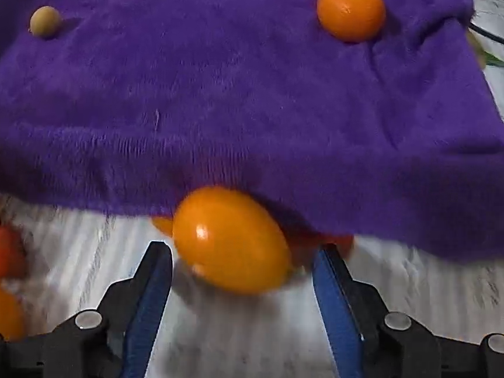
(1) If the small red fruit seen at (0,251) stays put, which way does the purple towel seen at (211,90) go to reach it, right or left?
Solution: Left
(2) Considering the location of the greenish round fruit seen at (44,20), what displacement along the camera's left/right, up/down and forward/back would the purple towel seen at (211,90) need to reach it?
Solution: 126 mm to the left, then 66 mm up, then 41 mm forward
(3) Answer farther or closer: relative to the camera, which way must the smooth orange fruit seen at (232,248) move to reach the purple towel seen at (211,90)?
Solution: Farther
(4) Toward which side of the frame must the smooth orange fruit seen at (232,248) be moved to get to the greenish round fruit seen at (44,20)? Say left or right.
Solution: Left
(5) Is the smooth orange fruit seen at (232,248) skinnier than 20 mm?
Solution: No
(6) To reach the purple towel seen at (211,90), which is stationary, would the small red fruit seen at (0,251) move closer to the camera or farther from the camera?
Solution: Farther
(7) The small red fruit seen at (0,251) won't move. To reach it, does the greenish round fruit seen at (44,20) go up or down in the image?
Solution: Down
